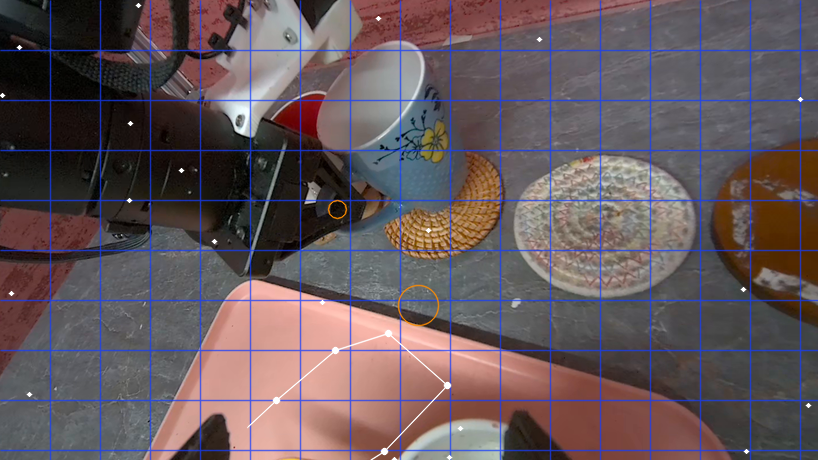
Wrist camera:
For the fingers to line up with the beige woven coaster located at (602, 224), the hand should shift 6.7in right.
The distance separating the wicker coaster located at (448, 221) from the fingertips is 9.7in.
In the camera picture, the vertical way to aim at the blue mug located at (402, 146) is up.
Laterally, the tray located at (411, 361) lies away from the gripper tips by 1.6in right.
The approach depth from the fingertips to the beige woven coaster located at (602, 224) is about 6.7in.
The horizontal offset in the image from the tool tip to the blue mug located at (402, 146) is 1.1in right.
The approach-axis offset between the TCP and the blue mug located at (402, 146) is 6.4in.
